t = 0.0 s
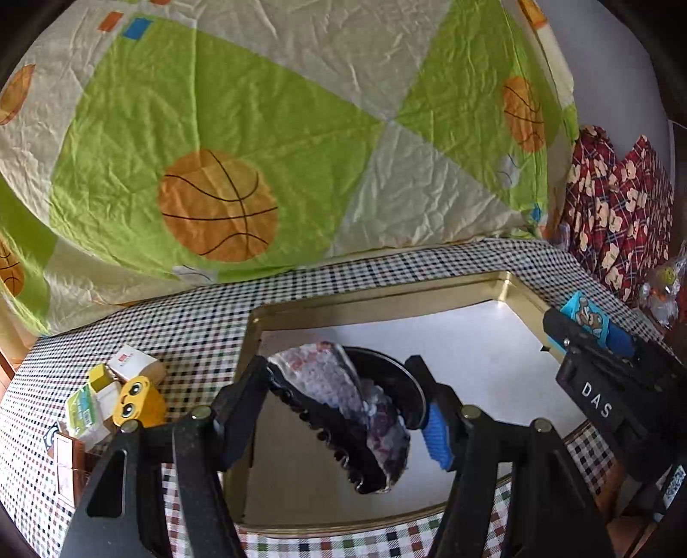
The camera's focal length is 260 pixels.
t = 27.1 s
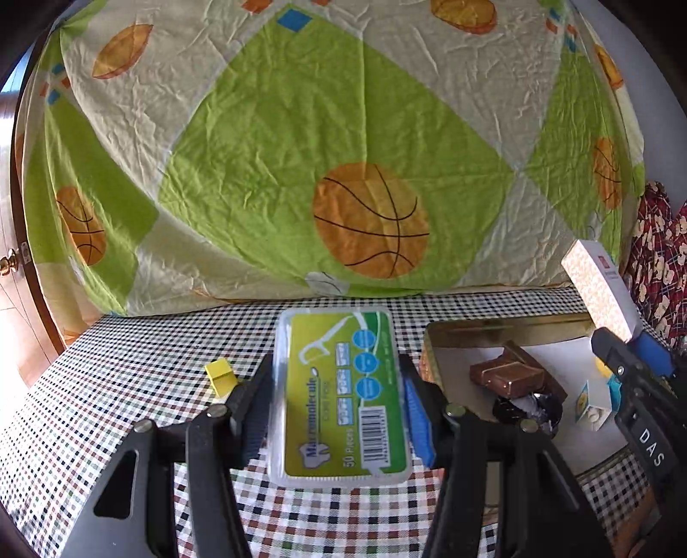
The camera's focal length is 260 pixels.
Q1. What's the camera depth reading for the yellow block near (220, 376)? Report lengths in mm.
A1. about 243 mm

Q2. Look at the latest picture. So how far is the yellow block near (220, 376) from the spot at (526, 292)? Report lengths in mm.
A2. about 491 mm

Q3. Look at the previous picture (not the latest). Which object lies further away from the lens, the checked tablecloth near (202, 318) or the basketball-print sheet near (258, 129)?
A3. the checked tablecloth

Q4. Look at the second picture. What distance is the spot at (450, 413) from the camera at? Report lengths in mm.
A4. about 71 mm

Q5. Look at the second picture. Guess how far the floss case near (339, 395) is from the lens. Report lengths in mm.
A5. about 91 mm

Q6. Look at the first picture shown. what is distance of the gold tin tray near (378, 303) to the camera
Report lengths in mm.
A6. about 261 mm

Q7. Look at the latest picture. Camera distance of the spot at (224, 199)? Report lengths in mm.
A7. about 311 mm

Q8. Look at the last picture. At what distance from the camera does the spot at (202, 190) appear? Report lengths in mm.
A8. about 302 mm

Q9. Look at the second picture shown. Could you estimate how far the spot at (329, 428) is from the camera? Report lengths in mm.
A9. about 83 mm

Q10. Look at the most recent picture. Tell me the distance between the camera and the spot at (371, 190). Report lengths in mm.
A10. about 314 mm

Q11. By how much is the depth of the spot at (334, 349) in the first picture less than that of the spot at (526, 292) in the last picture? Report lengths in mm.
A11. 279 mm

